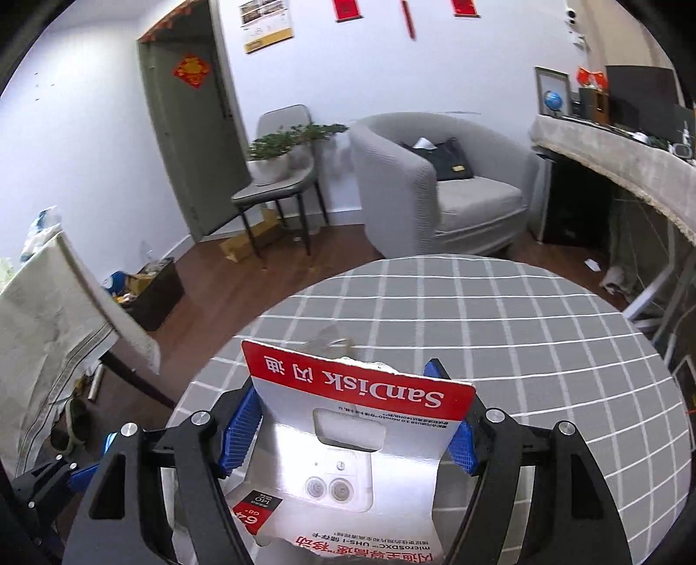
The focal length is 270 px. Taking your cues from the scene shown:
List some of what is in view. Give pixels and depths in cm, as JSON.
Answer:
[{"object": "red-and-white SanDisk card package", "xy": [348, 434], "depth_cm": 8.7}]

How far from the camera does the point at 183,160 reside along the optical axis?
1769 mm

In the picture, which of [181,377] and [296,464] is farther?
[181,377]

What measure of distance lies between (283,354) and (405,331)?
16.7cm

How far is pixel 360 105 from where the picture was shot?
3.924 ft

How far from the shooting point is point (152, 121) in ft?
4.529

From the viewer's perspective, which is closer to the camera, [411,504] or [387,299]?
[411,504]

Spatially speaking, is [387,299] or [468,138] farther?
[468,138]

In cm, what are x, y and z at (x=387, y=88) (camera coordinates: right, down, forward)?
(21.4, -108.8, 110.2)

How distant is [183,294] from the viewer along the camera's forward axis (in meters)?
1.415

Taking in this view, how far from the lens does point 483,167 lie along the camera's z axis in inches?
39.64

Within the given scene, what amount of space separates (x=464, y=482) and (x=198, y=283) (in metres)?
1.698

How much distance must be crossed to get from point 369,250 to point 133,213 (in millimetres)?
1732

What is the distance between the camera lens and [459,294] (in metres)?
0.252

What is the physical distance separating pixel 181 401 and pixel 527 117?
1759 millimetres

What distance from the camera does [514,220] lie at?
926 millimetres

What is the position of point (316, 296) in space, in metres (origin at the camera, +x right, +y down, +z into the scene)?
(-0.034, 0.004, 0.289)

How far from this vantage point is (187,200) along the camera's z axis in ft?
6.334
